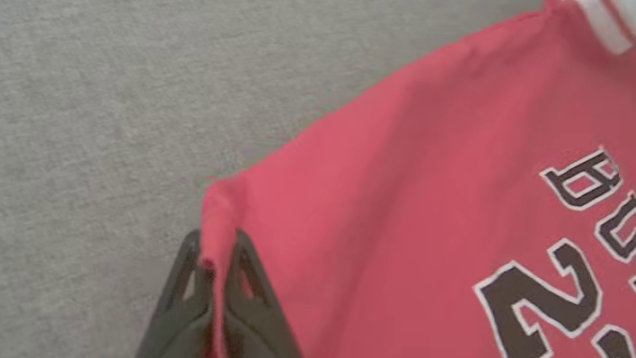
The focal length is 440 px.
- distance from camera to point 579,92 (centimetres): 30
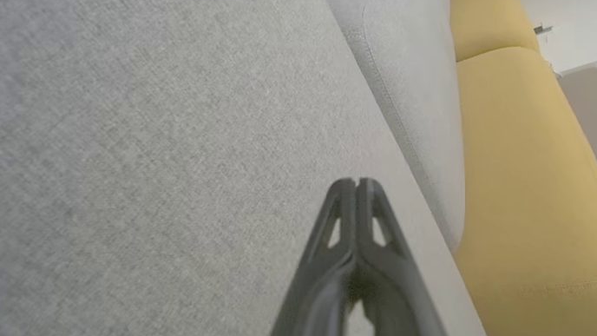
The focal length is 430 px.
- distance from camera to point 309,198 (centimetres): 26
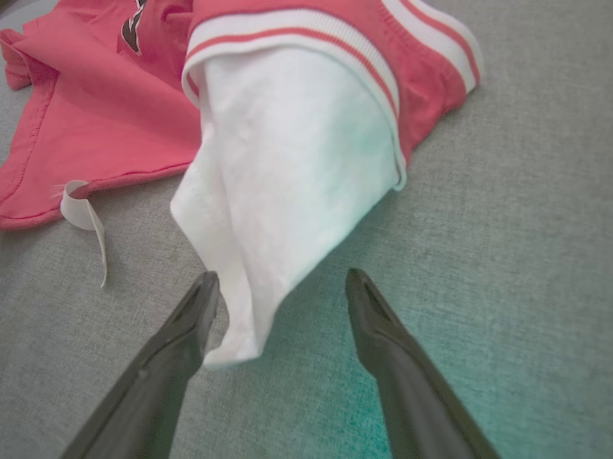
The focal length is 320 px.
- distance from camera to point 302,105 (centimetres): 10
